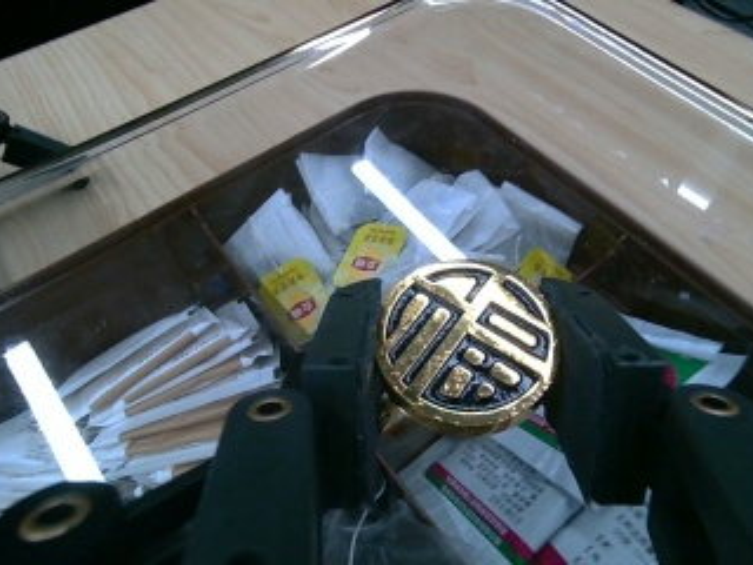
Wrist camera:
Operator: If the robot turns its camera a little to the right, does the lid move toward the middle of the view?
Robot: Yes.
Operator: If one sentence says the lid is not left of centre and another says the lid is not right of centre, which sentence is correct, the second or the first?
Robot: The first.
Operator: Does a band rising from the image's bottom edge touch the round gold-and-black knob before it touches the lid?
Robot: Yes.
Operator: If a depth cutoff kept only the closer of the round gold-and-black knob and the lid, would the round gold-and-black knob be kept?
Robot: Yes.
Operator: Measuring distance in pixels from the image's bottom edge, which of the round gold-and-black knob or the lid is closer?
Robot: The round gold-and-black knob.
Operator: Flicking between left and right images of a stereo camera here, which would appear to jump less: the lid or the round gold-and-black knob?
Robot: The lid.
